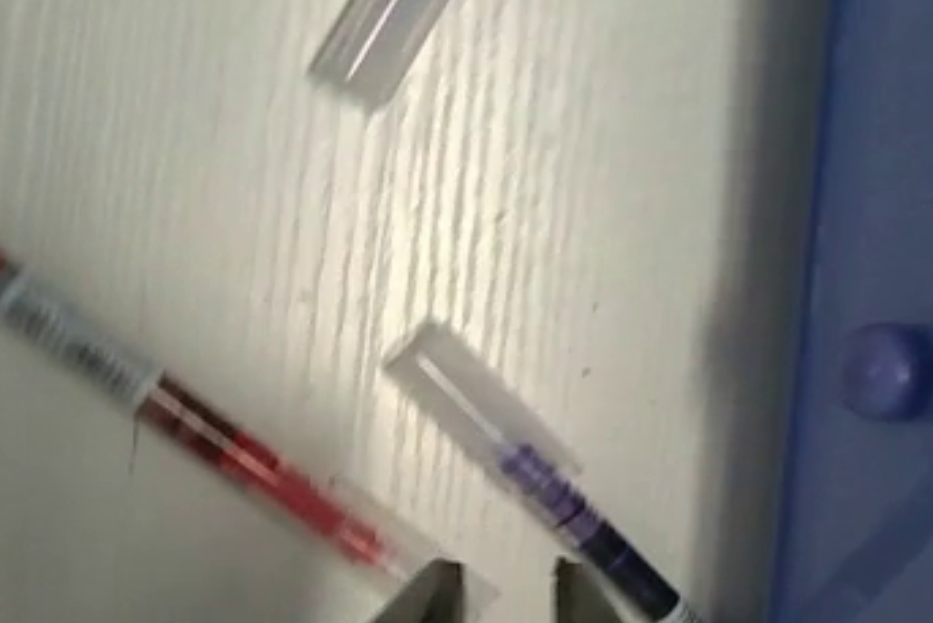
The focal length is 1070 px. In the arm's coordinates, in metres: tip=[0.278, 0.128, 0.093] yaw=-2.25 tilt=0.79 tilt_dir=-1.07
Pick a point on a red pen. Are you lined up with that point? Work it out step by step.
Red pen: at (352, 523)
Spot straight below the gripper: (385, 486)
Offset right in the picture: about -0.007 m
Offset up in the picture: about -0.007 m
Picture right, in the arm's axes = (cos(yaw), sin(yaw)) = (cos(-2.25), sin(-2.25)) = (-0.628, -0.778)
Picture up, in the arm's axes = (-sin(yaw), cos(yaw)) = (0.778, -0.628)
Move = offset right * picture right + offset up * picture up = -0.007 * (-0.628, -0.778) + (-0.007) * (0.778, -0.628) = (-0.001, 0.010) m
Target = tip + move = (0.278, 0.128) + (-0.001, 0.010) = (0.277, 0.138) m
Distance to move = sqrt((-0.001)^2 + 0.010^2) = 0.010 m
Lined up (within 0.02 m)? 0.010 < 0.02, so yes
